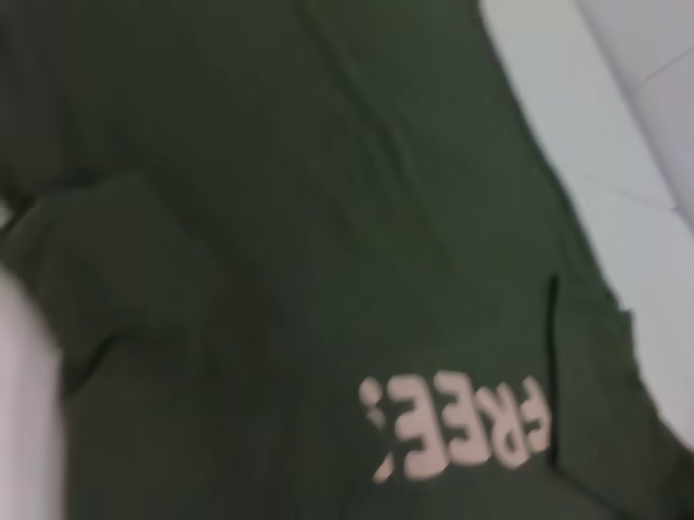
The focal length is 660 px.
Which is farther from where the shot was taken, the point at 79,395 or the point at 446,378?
the point at 446,378

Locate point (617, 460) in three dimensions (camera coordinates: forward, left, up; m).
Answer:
(0.489, -0.204, -0.144)

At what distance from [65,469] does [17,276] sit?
7.5 cm

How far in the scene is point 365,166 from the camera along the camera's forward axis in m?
0.445

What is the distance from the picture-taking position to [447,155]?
53.1 centimetres

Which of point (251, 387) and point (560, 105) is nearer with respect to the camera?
point (251, 387)

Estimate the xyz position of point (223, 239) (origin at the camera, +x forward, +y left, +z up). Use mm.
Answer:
(330, 58, 12)

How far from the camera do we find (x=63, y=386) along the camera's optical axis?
0.249 m

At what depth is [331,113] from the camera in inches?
17.59

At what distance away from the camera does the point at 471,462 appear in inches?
15.08

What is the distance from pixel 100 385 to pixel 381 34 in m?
0.401

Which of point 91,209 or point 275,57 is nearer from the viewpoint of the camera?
point 91,209

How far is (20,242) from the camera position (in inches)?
10.23

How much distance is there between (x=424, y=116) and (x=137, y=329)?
0.340 meters

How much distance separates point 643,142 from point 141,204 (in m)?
0.835

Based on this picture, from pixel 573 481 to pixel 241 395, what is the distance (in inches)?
10.26

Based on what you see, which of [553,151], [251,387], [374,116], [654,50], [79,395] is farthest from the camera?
[654,50]

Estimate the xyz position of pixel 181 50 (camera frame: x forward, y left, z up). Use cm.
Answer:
(37.5, 8.9, 12.1)

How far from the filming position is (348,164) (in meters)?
0.433

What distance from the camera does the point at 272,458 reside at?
29.3cm

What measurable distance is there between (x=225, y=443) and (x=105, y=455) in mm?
51

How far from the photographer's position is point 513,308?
0.492 meters

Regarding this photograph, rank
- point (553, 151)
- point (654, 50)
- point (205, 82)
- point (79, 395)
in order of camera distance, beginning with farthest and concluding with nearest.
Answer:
point (654, 50)
point (553, 151)
point (205, 82)
point (79, 395)
